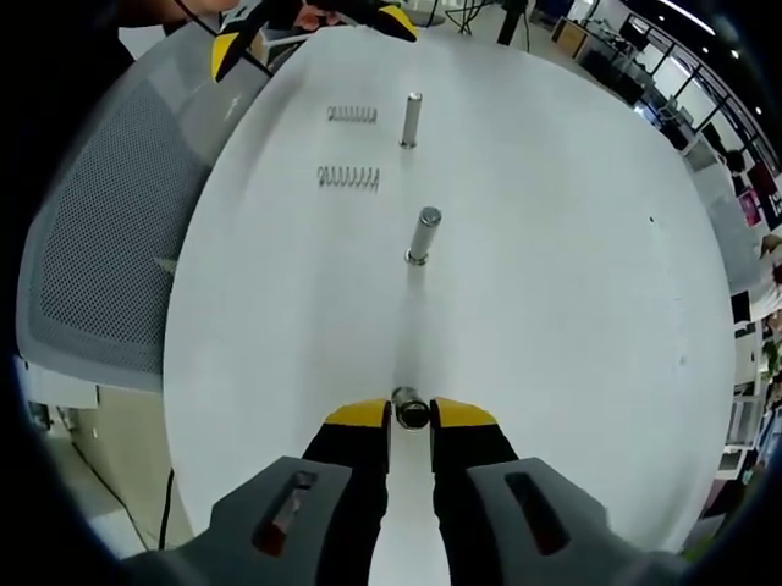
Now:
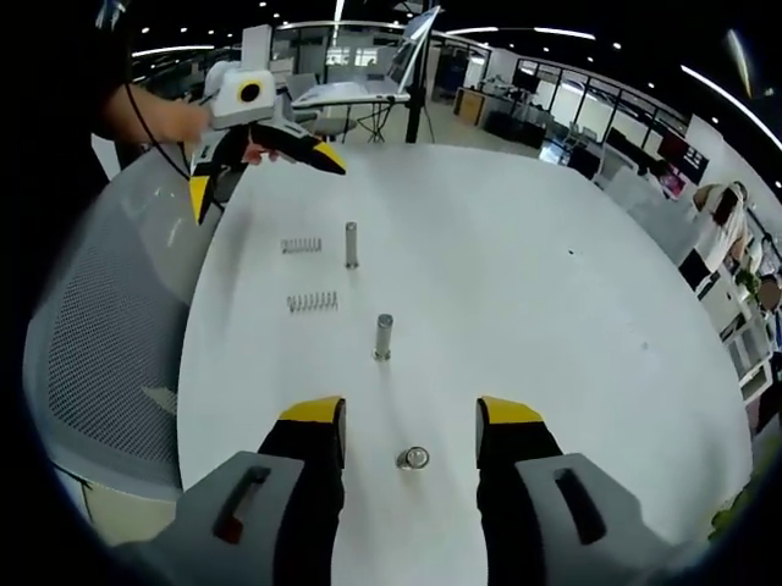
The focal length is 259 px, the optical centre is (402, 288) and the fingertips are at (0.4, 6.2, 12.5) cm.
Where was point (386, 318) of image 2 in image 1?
[432, 213]
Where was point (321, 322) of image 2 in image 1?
[354, 202]
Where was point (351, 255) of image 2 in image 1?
[409, 133]
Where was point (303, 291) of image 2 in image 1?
[340, 163]
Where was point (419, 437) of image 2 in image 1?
[432, 375]
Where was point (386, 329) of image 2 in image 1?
[430, 227]
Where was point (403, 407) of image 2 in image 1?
[426, 331]
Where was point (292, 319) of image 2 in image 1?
[321, 193]
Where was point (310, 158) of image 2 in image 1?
[375, 20]
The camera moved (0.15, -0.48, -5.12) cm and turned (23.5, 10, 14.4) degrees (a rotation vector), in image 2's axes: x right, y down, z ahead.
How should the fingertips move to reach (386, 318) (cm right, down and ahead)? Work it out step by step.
In image 1: (432, 213)
Lens distortion: small
Without the rotation = (432, 213) rotated by (-23.5, -10, -14.4) degrees = (381, 321)
Parallax in x = 381 - 386 = -5 px, too small to triangulate
Depth ~ 19.2 cm
Right of the camera = (x - centre x) * depth / focal length = (386 - 402) * 19.2 / 259 = -1.2 cm
Down from the camera = (y - centre y) * depth / focal length = (318 - 288) * 19.2 / 259 = 2.2 cm
Offset = (right, down, depth) - fingertips = (-1.2, 2.2, 19.2) - (0.4, 6.2, 12.5) = (-1.6, -4.0, 6.7) cm
Between the fingers? no
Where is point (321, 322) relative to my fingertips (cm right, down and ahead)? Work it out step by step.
In image 1: (354, 202)
Lens distortion: small
Without the rotation = (354, 202) rotated by (-23.5, -10, -14.4) degrees = (301, 329)
Parallax in x = 301 - 321 = -20 px
Pixels from centre = 301 - 402 = -101 px
Depth = (focal length * move right - pixels from centre * move ahead) / parallax = (259 * 0.15 - (-101) * (-5.12)) / (-20) = (38.85 - 517.12) / (-20) = -478.27 / (-20) = 23.9 cm
Right of the camera ~ -7.8 cm
Down from the camera ~ 3.3 cm
Offset = (right, down, depth) - fingertips = (-7.8, 3.3, 23.9) - (0.4, 6.2, 12.5) = (-8.2, -2.9, 11.4) cm
Between the fingers? no
